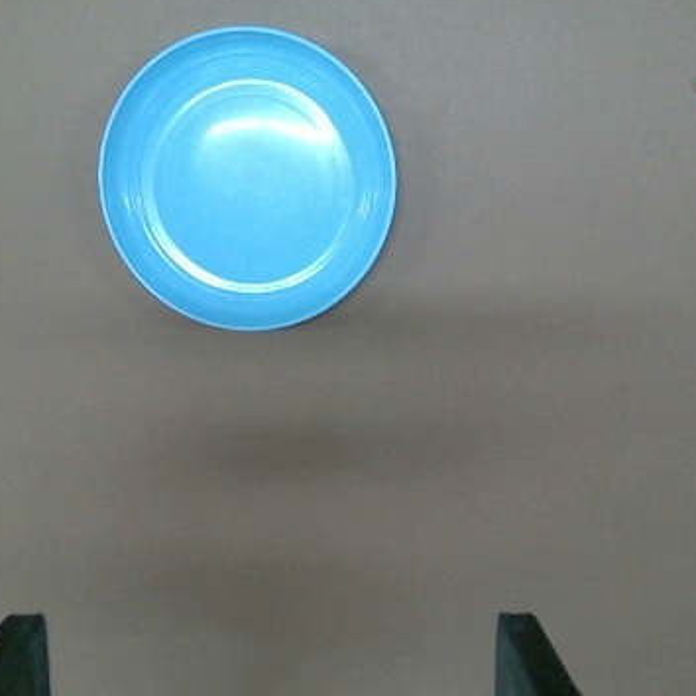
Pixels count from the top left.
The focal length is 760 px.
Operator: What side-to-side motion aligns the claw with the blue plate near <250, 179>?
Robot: Best guess: 4.0 cm left.
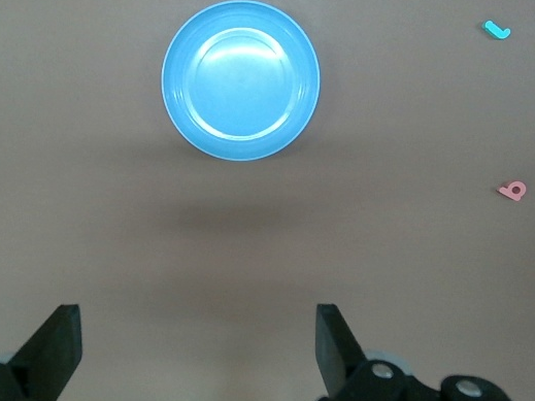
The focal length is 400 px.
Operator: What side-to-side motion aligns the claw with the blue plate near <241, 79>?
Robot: Best guess: 3.1 cm right.
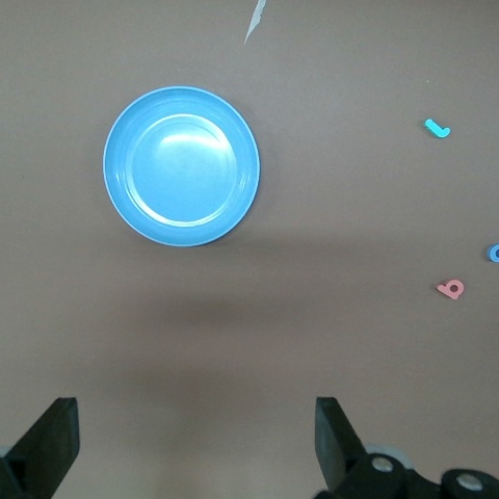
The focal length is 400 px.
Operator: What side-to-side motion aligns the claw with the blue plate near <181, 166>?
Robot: Best guess: 4.5 cm left.
